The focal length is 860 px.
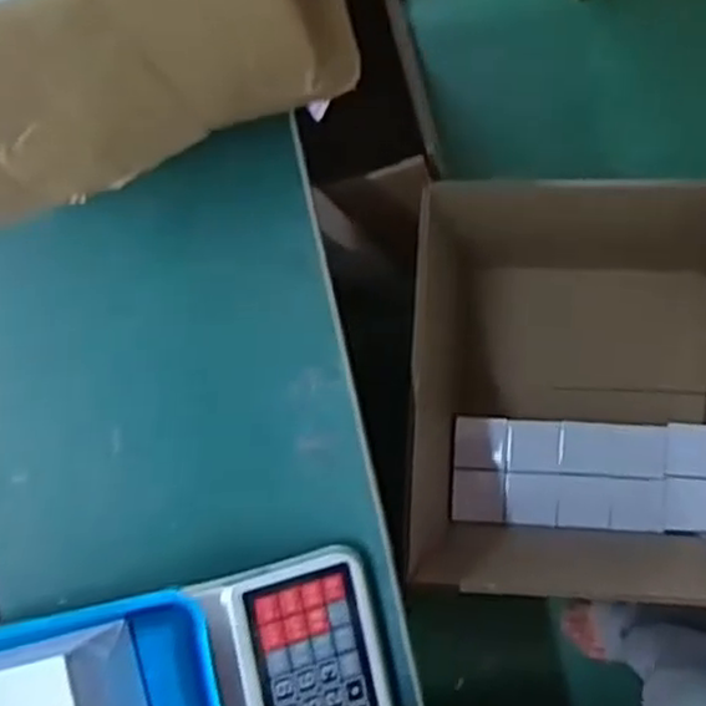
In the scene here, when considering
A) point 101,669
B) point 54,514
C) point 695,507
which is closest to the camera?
point 101,669

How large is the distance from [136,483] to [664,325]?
0.92 metres

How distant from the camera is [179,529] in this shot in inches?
28.69

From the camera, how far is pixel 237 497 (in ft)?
2.48

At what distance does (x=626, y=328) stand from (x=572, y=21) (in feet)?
1.67

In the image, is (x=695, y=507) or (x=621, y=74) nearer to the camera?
(x=695, y=507)

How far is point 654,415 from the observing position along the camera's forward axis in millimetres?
1352

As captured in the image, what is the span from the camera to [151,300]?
70.4 centimetres

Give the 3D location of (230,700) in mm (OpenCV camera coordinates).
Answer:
(-76, 223, 572)

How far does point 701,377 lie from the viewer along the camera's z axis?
1318 mm

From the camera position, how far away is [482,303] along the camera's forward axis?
1363mm

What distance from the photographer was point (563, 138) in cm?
143.9

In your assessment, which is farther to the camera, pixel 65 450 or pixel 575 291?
pixel 575 291

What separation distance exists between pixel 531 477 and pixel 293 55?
85.1 cm

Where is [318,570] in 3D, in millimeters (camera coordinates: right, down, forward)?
(-22, 149, 602)

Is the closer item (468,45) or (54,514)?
(54,514)

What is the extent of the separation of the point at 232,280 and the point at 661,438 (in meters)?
0.70

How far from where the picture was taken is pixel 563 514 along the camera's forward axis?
3.930 feet

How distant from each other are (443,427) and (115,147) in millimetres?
768

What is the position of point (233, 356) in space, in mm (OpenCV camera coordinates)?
(-98, 3, 746)

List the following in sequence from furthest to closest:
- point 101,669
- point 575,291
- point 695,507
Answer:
1. point 575,291
2. point 695,507
3. point 101,669

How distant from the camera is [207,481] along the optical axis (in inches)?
29.16

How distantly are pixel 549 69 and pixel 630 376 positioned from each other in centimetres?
53.0
